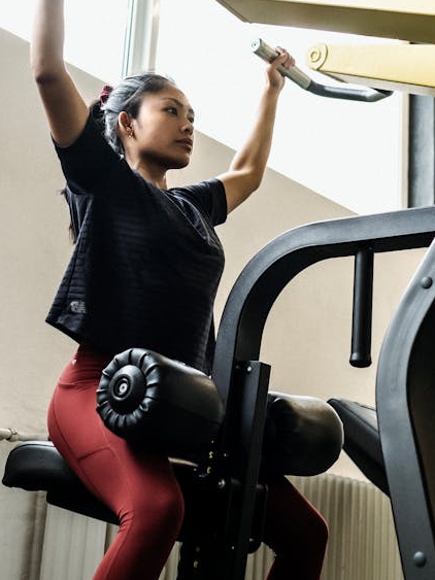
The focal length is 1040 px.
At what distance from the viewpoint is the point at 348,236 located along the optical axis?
1.37m

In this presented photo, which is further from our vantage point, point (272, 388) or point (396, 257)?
point (396, 257)

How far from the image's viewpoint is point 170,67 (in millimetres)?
3029

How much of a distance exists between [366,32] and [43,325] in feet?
4.64

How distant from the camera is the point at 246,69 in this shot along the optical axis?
10.9 ft

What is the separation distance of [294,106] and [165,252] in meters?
1.97

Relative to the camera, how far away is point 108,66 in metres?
2.85

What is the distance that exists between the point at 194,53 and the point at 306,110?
0.59m

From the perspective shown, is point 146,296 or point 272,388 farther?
point 272,388

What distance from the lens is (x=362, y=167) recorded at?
12.4ft

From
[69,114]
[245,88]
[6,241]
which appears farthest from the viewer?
[245,88]

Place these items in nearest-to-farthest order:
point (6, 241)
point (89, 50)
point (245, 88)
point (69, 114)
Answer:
point (69, 114)
point (6, 241)
point (89, 50)
point (245, 88)

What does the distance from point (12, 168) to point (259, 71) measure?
1.23 m

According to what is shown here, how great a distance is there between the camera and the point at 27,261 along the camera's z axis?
2424 mm

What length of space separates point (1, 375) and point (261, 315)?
39.8 inches

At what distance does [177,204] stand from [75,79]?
946 millimetres

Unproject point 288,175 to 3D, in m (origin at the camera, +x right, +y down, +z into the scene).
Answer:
(0.23, -0.38, 3.41)

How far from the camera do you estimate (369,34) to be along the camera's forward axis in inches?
46.8

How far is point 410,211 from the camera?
1.31 m

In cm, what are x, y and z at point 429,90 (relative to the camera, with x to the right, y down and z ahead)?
(27, -25, 132)

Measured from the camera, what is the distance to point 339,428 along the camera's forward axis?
163cm

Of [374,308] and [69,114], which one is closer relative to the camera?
[69,114]

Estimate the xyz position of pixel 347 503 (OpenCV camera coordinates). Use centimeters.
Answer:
(37, 61, 297)
